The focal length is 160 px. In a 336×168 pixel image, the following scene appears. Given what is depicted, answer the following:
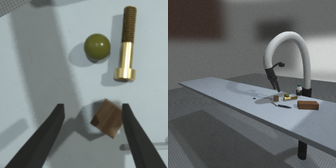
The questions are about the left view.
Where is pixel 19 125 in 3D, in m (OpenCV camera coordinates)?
(-0.100, 0.064, 0.275)

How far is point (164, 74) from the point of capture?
0.24 m

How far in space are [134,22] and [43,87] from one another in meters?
0.17

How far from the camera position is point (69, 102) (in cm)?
26.2

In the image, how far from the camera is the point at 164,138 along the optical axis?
0.776 ft

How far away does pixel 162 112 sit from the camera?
0.24 m

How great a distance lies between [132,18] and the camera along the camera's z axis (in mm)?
226

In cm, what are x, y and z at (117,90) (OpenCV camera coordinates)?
(5.2, 1.0, 25.0)

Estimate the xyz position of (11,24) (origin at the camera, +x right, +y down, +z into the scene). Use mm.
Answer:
(-120, -100, 283)

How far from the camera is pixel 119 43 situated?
252mm

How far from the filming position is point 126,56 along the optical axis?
22.4cm

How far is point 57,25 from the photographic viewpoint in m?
0.27

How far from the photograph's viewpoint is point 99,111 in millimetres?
218
